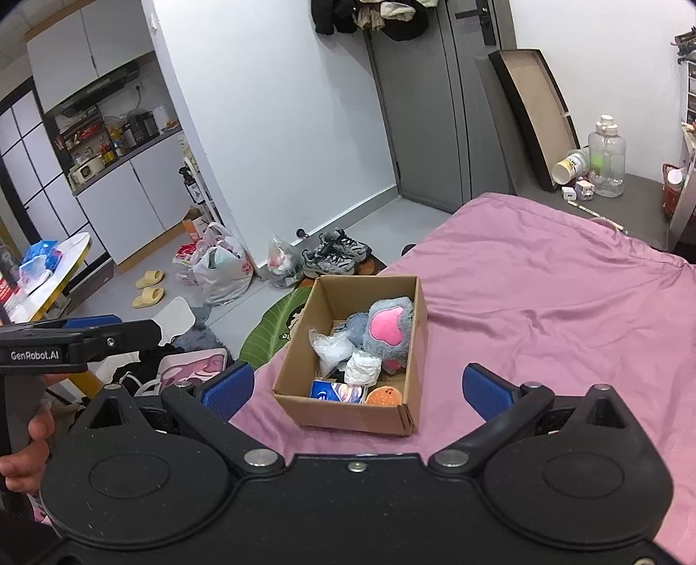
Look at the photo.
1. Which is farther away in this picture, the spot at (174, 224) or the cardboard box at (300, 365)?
the spot at (174, 224)
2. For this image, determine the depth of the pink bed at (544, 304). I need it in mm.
approx. 458 mm
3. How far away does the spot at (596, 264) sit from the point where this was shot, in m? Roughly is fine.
approx. 0.48 m
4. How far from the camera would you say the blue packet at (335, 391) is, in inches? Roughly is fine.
approx. 16 in
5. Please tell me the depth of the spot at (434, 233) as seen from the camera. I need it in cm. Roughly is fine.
approx. 67 cm
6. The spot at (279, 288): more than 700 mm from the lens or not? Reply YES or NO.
YES
